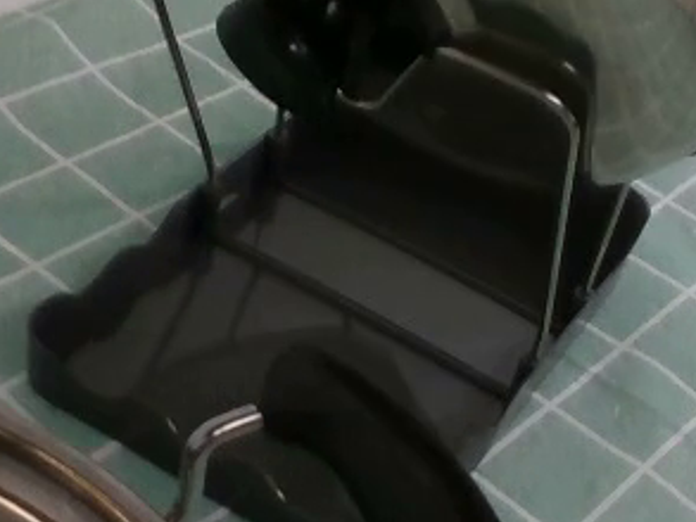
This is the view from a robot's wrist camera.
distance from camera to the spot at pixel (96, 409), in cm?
45.3cm

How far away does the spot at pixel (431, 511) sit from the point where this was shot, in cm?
25.2cm

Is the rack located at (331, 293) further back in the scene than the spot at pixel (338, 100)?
yes

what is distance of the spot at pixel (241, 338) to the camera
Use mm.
500mm

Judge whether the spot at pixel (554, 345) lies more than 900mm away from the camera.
no

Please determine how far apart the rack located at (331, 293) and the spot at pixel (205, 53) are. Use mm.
163mm

